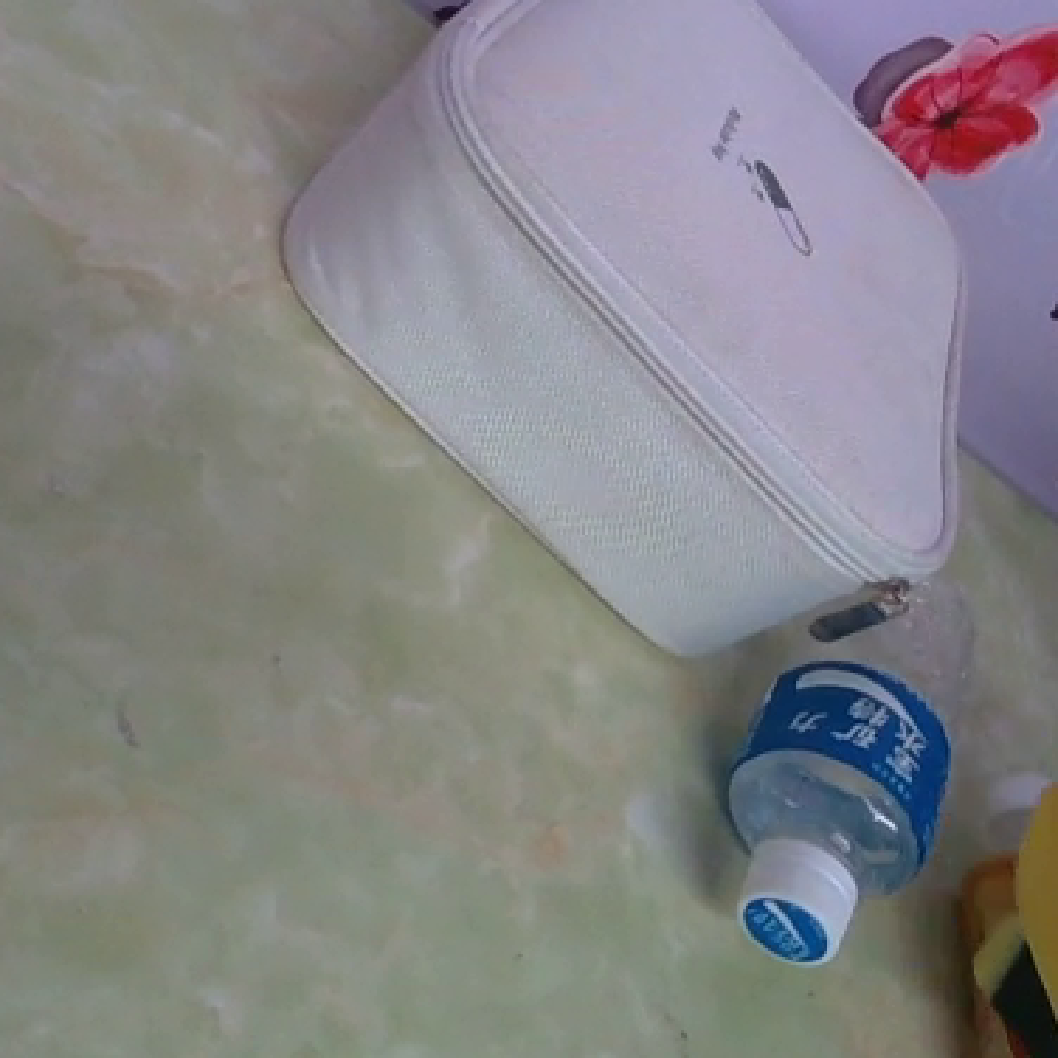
**How much is the width of the blue-capped bottle (millimeters)?**
61

**How much is the width of the white box (millimeters)?**
213

**Okay, and how long is the blue-capped bottle (millimeters)?**
111

**what's the real distance the white box at x=628, y=260 to the blue-capped bottle at x=839, y=772
Use millimeters.**
168

